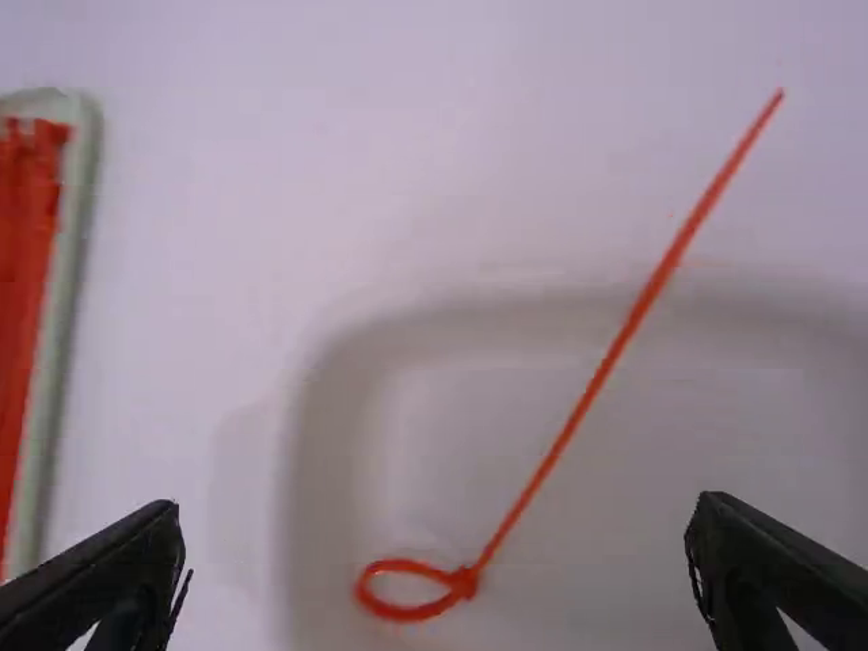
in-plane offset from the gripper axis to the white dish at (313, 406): 4.3 centimetres left, then 3.0 centimetres down.
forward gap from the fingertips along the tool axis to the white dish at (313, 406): 8.2 centimetres.
